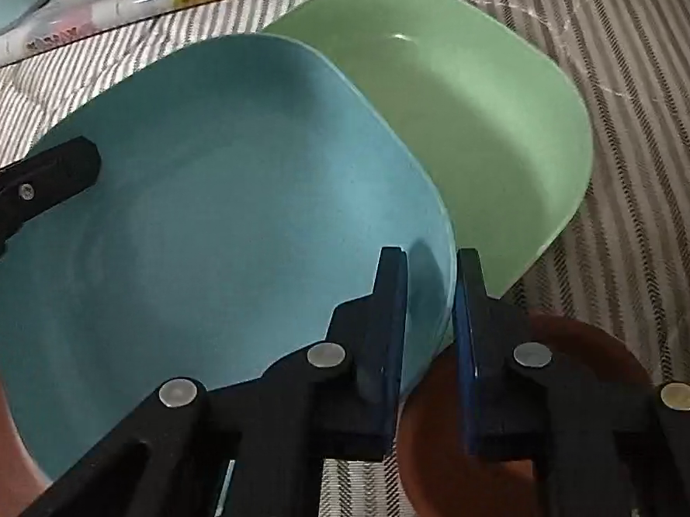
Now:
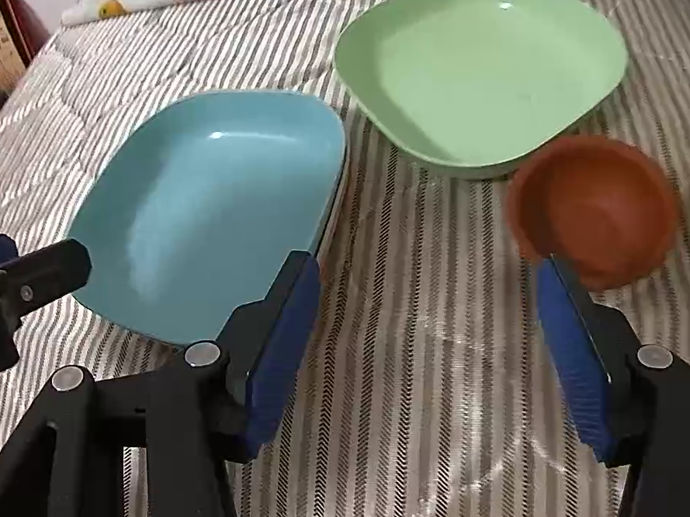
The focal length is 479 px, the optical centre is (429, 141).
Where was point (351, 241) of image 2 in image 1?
hidden
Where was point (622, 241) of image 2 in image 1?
hidden
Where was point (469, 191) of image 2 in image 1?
hidden
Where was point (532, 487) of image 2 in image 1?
out of view
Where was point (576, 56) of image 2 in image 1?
[514, 123]
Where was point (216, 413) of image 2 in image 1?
on the gripper
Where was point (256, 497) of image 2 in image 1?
out of view
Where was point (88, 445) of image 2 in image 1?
on the gripper
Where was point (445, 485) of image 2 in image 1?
out of view
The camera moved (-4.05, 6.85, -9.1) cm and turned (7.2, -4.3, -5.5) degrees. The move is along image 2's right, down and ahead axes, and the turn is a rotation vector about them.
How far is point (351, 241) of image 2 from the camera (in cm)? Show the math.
Same point in image 1: hidden, so can't triangulate
Estimated depth ~ 21.9 cm
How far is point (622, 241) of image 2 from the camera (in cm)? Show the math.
Same point in image 1: hidden, so can't triangulate
Estimated depth ~ 19.1 cm
